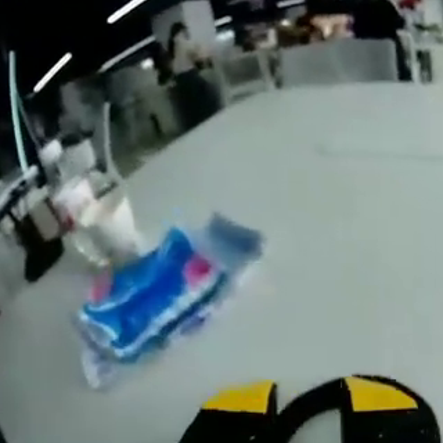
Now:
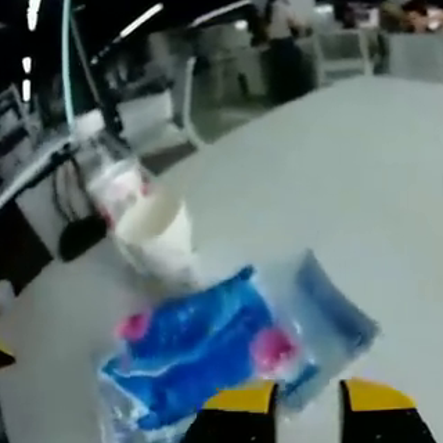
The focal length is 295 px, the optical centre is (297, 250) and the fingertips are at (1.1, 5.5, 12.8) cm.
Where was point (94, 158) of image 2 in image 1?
[57, 176]
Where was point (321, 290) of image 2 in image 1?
[225, 229]
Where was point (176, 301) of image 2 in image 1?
[128, 266]
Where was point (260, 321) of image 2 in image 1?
[187, 256]
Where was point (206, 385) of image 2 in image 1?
[157, 303]
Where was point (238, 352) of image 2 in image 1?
[175, 276]
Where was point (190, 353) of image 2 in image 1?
[143, 283]
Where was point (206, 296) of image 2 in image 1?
[149, 257]
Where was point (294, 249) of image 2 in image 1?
[207, 217]
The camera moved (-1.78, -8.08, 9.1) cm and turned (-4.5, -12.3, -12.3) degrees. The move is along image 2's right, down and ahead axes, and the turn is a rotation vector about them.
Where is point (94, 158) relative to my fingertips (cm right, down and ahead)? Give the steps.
In image 1: (57, 176)
Lens distortion: too large to triangulate
Depth by eye ≈ 20.6 cm
Right of the camera ≈ -18.0 cm
Down from the camera ≈ -8.1 cm
From the fingertips = (right, down, depth) − fingertips = (-18.0, -8.1, 20.6) − (1.1, 5.5, 12.8) = (-19.1, -13.6, 7.8) cm
If I closed now, would that point be between the fingertips? no
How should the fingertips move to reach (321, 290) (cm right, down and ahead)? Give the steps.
In image 1: (225, 229)
Lens distortion: small
Without the rotation = (225, 229) rotated by (4.5, 12.3, 12.3) degrees = (297, 199)
Shift in y = 199 − 290 = -91 px
Pixels from centre = 199 − 250 = -51 px
Depth = (focal length × move down − pixels from centre × move ahead) / shift = (295 × (-8.08) − (-51) × 9.1) / (-91) = (-2383.6 − (-464.1)) / (-91) = -1919.5 / (-91) = 21.1 cm
Right of the camera = (x − centre x) × depth / focal length = (321 − 297) × 21.1 / 295 = 1.7 cm
Down from the camera = (y − centre y) × depth / focal length = (290 − 250) × 21.1 / 295 = 2.9 cm
From the fingertips = (right, down, depth) − fingertips = (1.7, 2.9, 21.1) − (1.1, 5.5, 12.8) = (0.6, -2.6, 8.3) cm
If I closed now, would that point be between the fingertips? no
